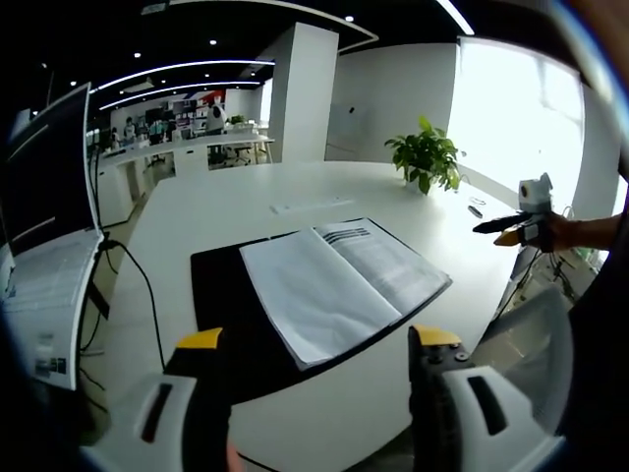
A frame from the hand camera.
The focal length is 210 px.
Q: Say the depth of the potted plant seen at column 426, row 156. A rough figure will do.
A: Roughly 80 cm.
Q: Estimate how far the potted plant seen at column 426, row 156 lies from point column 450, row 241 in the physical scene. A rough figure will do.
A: Roughly 45 cm.
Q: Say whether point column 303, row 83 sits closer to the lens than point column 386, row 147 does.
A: Yep.
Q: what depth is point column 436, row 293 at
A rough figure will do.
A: Roughly 36 cm.
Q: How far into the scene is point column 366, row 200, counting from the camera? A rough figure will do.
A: Roughly 75 cm.
